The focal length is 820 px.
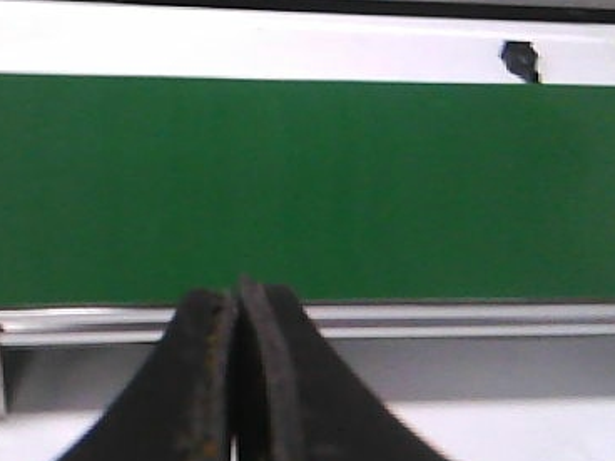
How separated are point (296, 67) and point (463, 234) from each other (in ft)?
0.771

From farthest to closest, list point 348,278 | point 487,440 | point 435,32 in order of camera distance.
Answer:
point 435,32
point 487,440
point 348,278

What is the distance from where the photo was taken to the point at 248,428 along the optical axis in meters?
0.111

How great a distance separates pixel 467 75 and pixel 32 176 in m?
0.344

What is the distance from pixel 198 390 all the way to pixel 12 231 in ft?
0.904

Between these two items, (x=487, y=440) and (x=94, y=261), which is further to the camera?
(x=487, y=440)

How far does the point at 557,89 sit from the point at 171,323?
407 millimetres

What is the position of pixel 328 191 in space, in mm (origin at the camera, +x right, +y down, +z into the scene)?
(10, -18, 387)

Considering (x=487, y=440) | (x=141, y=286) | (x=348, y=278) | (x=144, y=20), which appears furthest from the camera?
(x=144, y=20)

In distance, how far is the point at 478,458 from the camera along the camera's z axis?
0.389m

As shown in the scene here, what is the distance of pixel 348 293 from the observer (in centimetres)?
34.8

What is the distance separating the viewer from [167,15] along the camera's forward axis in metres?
0.590

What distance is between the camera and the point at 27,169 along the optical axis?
366mm

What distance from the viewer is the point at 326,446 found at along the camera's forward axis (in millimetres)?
78

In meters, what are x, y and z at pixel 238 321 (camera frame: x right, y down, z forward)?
(-0.010, 0.013, 0.115)

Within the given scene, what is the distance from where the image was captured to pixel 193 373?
3.70 inches

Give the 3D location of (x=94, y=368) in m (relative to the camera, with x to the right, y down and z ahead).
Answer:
(-0.100, 0.064, 0.385)

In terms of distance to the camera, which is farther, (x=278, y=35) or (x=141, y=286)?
(x=278, y=35)

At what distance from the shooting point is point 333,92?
1.443 feet

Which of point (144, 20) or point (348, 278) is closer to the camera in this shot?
point (348, 278)

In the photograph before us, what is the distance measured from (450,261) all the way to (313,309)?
0.068m

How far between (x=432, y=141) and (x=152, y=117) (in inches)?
5.62

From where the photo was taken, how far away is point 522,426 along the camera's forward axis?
1.324 feet
